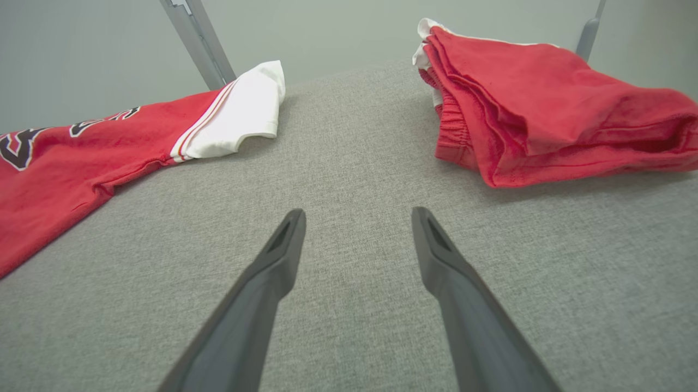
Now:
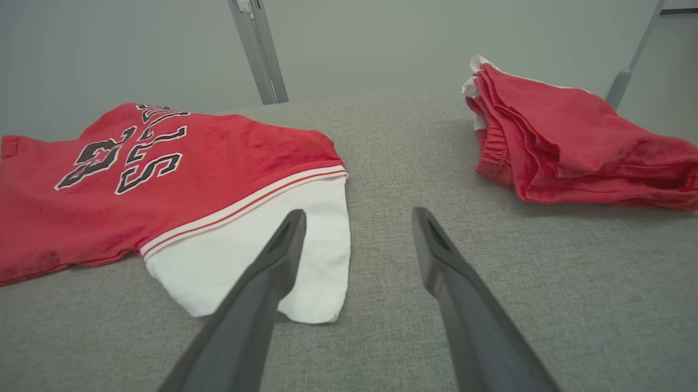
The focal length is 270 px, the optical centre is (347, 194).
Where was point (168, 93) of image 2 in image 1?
[112, 106]
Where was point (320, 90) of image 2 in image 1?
hidden
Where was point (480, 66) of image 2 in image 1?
[429, 31]
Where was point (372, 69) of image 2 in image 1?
[330, 51]
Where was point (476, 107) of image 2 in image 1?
[431, 80]
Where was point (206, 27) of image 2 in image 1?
[139, 27]
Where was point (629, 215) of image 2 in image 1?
[615, 186]
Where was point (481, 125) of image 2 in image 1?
[439, 100]
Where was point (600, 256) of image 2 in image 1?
[587, 243]
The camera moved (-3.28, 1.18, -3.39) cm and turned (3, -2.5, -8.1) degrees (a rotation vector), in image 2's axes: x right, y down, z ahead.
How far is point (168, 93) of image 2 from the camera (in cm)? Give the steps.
In image 1: (112, 106)
Lens distortion: too large to triangulate
Depth ≈ 71.4 cm
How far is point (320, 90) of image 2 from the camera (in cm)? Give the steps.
In image 1: hidden, so can't triangulate
Depth ≈ 74.3 cm
